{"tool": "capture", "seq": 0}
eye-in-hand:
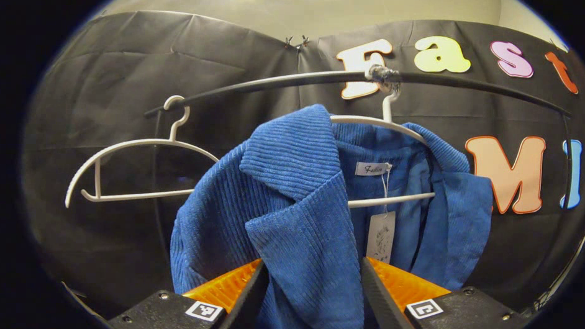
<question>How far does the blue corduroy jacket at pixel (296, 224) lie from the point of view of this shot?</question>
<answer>114mm.</answer>
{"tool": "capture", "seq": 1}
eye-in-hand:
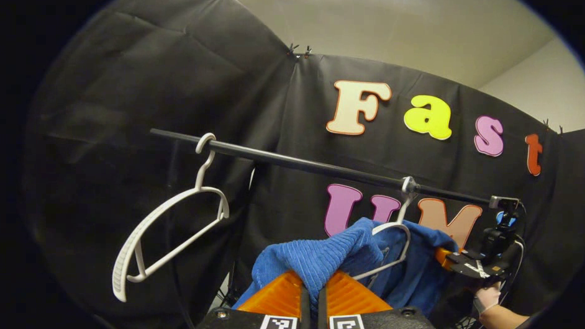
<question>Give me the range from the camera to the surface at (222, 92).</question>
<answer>656mm.</answer>
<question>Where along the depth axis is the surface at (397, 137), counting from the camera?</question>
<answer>742mm.</answer>
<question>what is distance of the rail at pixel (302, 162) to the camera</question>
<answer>275mm.</answer>
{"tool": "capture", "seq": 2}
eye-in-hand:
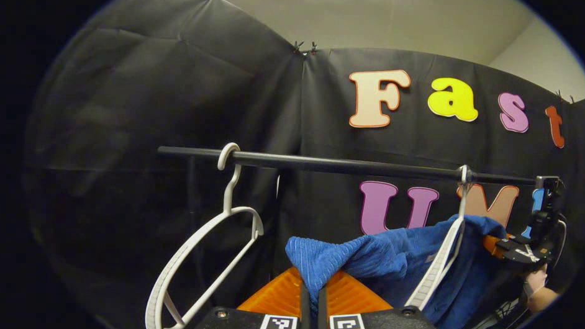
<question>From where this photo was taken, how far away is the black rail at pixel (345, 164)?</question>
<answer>215mm.</answer>
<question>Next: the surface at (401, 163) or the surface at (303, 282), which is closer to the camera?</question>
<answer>The surface at (303, 282).</answer>
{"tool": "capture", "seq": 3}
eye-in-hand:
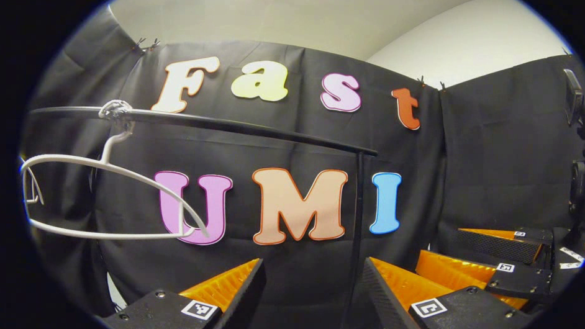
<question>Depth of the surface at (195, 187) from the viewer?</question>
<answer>601mm.</answer>
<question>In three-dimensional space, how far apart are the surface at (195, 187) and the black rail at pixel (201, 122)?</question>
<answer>463mm.</answer>
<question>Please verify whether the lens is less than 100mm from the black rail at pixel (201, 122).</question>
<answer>Nope.</answer>
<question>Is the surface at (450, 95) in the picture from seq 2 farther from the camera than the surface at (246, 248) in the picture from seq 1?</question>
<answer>Nope.</answer>
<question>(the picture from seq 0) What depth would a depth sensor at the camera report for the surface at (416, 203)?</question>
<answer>226mm.</answer>
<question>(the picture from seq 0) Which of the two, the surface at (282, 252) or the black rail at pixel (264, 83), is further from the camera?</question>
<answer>The black rail at pixel (264, 83).</answer>
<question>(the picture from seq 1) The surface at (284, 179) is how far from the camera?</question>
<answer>921mm.</answer>
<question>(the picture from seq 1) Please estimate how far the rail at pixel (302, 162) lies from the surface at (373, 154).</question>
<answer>595mm.</answer>
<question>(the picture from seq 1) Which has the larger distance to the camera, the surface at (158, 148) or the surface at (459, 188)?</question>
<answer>The surface at (459, 188).</answer>
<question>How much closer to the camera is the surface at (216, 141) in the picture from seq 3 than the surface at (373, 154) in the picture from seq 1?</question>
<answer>143mm.</answer>
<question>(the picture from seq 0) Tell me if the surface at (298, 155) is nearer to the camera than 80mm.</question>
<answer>Nope.</answer>
